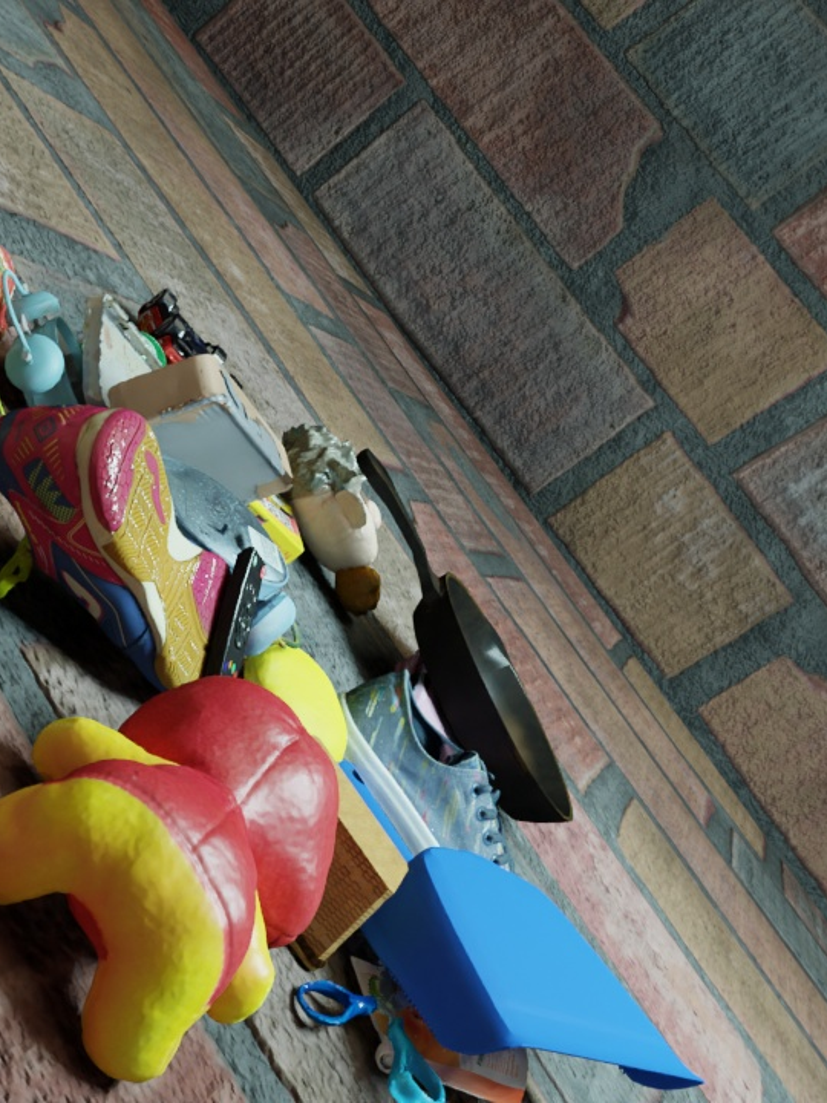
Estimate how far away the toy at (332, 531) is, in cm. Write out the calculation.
Endpoints: (300, 424), (372, 612)
True size ≈ 17.3 cm
Size in the image = √((372 − 300)² + (612 − 424)²) = 201 px
Focal length ≈ 1410 px
Distance from the camera = focal length × true size / size in the image = 1410 × 17.3 / 201 = 121.4 cm
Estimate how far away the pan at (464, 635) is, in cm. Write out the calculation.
Endpoints: (360, 451), (547, 822)
True size ≈ 34.4 cm
Size in the image = √((547 − 360)² + (822 − 451)²) = 415 px
Distance from the camera = focal length × true size / size in the image = 1410 × 34.4 / 415 = 116.9 cm
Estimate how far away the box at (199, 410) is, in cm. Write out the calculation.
Endpoints: (83, 344), (288, 461)
True size ≈ 15.8 cm
Size in the image = √((288 − 83)² + (461 − 344)²) = 236 px
Distance from the camera = focal length × true size / size in the image = 1410 × 15.8 / 236 = 94.4 cm
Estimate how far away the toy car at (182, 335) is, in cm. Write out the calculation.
Endpoints: (159, 291), (224, 364)
True size ≈ 8.1 cm
Size in the image = √((224 − 159)² + (364 − 291)²) = 98 px
Distance from the camera = focal length × true size / size in the image = 1410 × 8.1 / 98 = 116.5 cm
